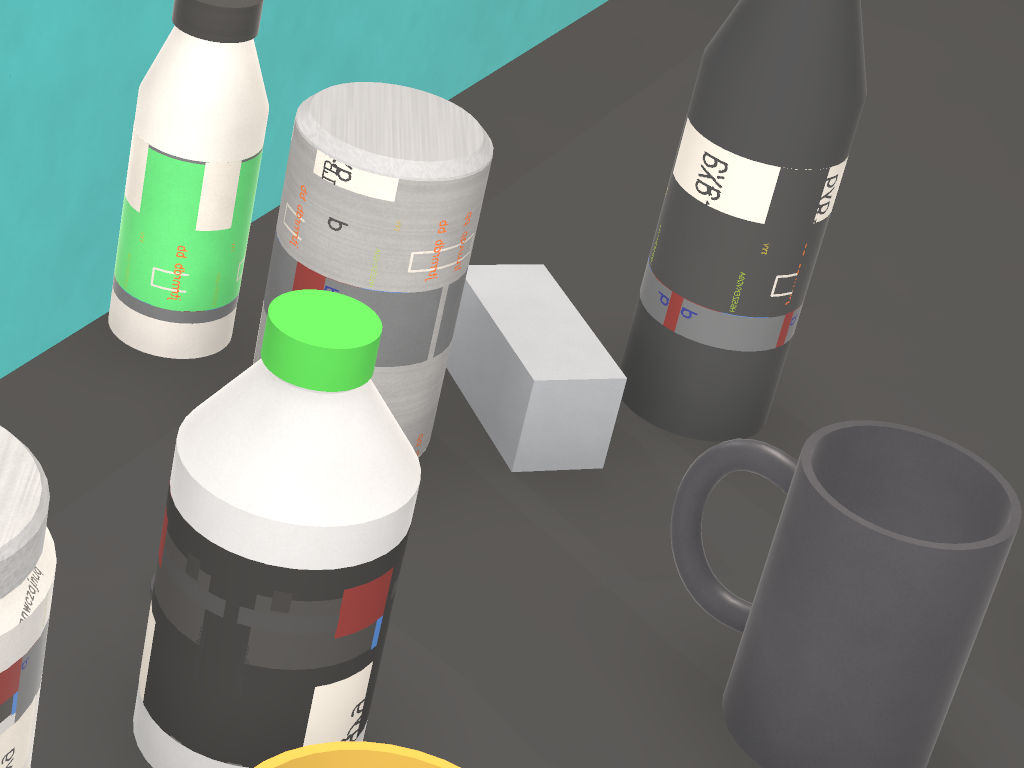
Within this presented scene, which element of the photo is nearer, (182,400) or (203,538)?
(203,538)

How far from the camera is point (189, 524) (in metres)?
0.60

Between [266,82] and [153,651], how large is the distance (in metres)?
0.86

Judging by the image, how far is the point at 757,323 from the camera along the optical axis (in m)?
0.84

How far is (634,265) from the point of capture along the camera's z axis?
973mm

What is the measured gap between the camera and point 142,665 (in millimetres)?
647

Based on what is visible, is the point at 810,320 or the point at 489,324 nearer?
the point at 489,324

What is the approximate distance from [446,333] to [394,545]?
0.17m

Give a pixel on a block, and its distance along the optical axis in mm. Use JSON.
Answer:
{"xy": [534, 370], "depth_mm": 801}

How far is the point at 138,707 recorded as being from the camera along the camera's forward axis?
65.0cm

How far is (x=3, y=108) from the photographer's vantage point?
1.19 m

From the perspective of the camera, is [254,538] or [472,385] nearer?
[254,538]

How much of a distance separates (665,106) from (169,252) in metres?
0.38

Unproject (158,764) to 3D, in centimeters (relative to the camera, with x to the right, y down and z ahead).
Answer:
(-9.9, 10.6, 64.2)

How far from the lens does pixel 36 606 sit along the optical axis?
0.52m

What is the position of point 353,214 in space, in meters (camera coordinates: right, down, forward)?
(-0.051, -0.054, 0.736)

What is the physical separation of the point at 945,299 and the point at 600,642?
336mm

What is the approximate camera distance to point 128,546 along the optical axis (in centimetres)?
73.1
